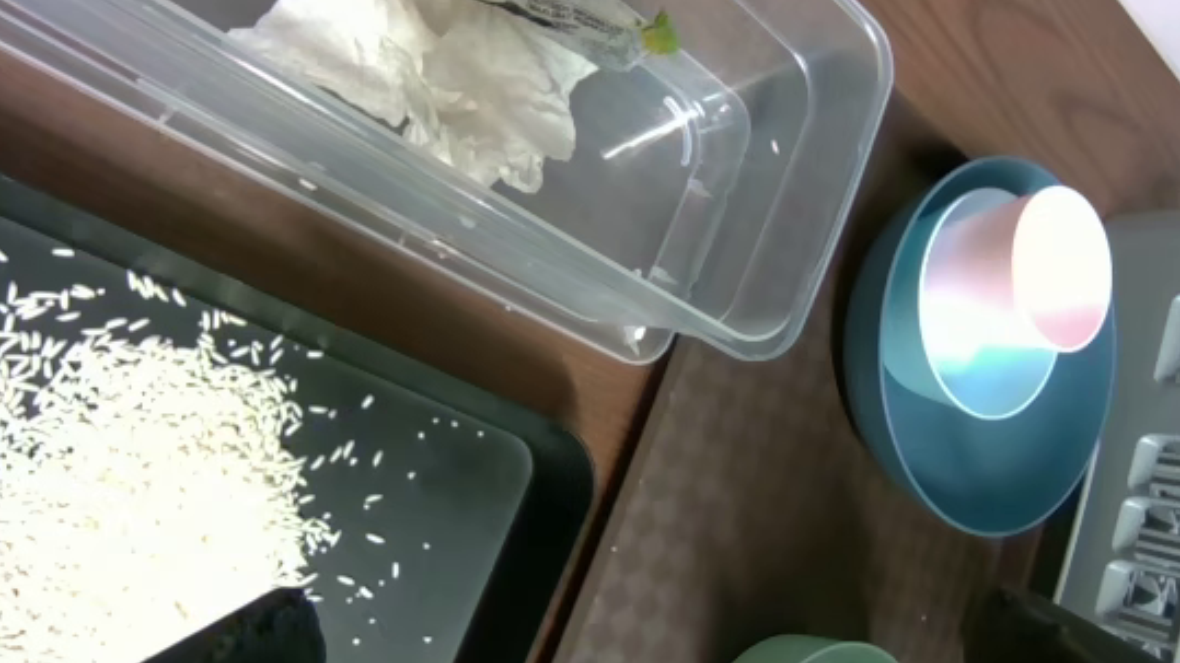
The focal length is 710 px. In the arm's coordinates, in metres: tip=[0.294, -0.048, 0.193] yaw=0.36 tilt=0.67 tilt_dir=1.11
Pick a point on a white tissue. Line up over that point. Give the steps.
White tissue: at (425, 55)
Going straight down, the gripper lands at: (367, 449)
Gap right in the image ≈ 0.012 m
Gap up in the image ≈ 0.137 m
Image right, in the arm's axes = (cos(yaw), sin(yaw)) = (cos(0.36), sin(0.36)) = (0.936, 0.352)
Image up, in the arm's axes = (-sin(yaw), cos(yaw)) = (-0.352, 0.936)
Move = gap right × image right + gap up × image up = 0.012 × (0.936, 0.352) + 0.137 × (-0.352, 0.936) = (-0.037, 0.132) m
New position = tip + move = (0.294, -0.048) + (-0.037, 0.132) = (0.257, 0.084) m
Distance to move = √((-0.037)² + 0.132²) = 0.137 m
Lined up before the move (within 0.02 m)? 0.137 ≥ 0.02, so no
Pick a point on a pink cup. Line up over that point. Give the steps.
Pink cup: at (1019, 283)
Going straight down, the gripper lands at: (367, 449)
Gap right in the image ≈ 0.255 m
Gap up in the image ≈ 0.070 m
Image right, in the arm's axes = (cos(yaw), sin(yaw)) = (cos(0.36), sin(0.36)) = (0.936, 0.352)
Image up, in the arm's axes = (-sin(yaw), cos(yaw)) = (-0.352, 0.936)
Move = gap right × image right + gap up × image up = 0.255 × (0.936, 0.352) + 0.070 × (-0.352, 0.936) = (0.214, 0.155) m
New position = tip + move = (0.294, -0.048) + (0.214, 0.155) = (0.508, 0.107) m
Distance to move = √(0.214² + 0.155²) = 0.264 m
Lined up before the move (within 0.02 m)? 0.264 ≥ 0.02, so no
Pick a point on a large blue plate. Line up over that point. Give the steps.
Large blue plate: at (990, 471)
Going straight down, the gripper lands at: (367, 449)
Gap right in the image ≈ 0.339 m
Gap up in the image ≈ -0.028 m
Image right, in the arm's axes = (cos(yaw), sin(yaw)) = (cos(0.36), sin(0.36)) = (0.936, 0.352)
Image up, in the arm's axes = (-sin(yaw), cos(yaw)) = (-0.352, 0.936)
Move = gap right × image right + gap up × image up = 0.339 × (0.936, 0.352) + (-0.028) × (-0.352, 0.936) = (0.327, 0.093) m
New position = tip + move = (0.294, -0.048) + (0.327, 0.093) = (0.621, 0.045) m
Distance to move = √(0.327² + 0.093²) = 0.340 m
Lined up before the move (within 0.02 m)? 0.340 ≥ 0.02, so no
